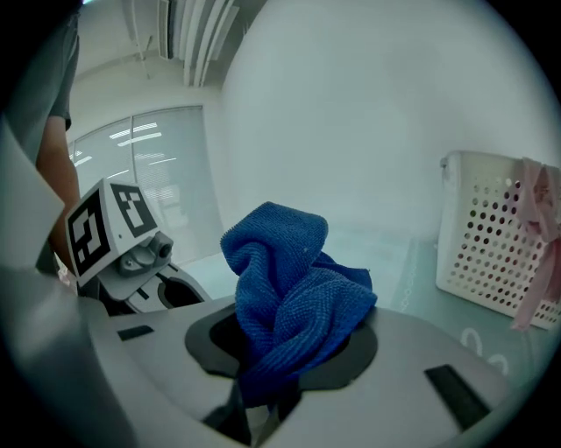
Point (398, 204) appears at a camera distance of 340 mm.
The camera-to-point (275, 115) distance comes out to 670 mm.
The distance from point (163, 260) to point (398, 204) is 559 mm.
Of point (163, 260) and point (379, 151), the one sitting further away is point (379, 151).
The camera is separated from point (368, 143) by 361 mm.
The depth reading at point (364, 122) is 344 mm.
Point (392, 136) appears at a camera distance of 292 mm.
